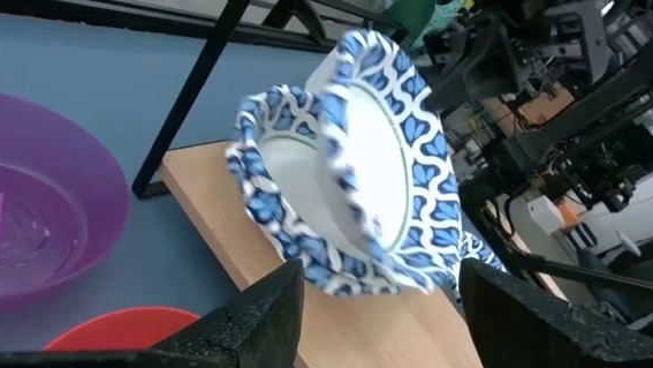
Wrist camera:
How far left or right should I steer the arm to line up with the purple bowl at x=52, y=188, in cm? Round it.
21 centimetres to the left.
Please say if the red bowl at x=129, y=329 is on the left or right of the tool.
Left.
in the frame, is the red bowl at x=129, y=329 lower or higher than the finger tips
Lower.
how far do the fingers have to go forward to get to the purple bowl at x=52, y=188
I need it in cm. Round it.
14 centimetres.
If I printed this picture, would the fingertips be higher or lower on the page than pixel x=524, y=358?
Higher.
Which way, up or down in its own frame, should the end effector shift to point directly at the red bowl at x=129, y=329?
Down.
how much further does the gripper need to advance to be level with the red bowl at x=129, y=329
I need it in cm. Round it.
7 centimetres.
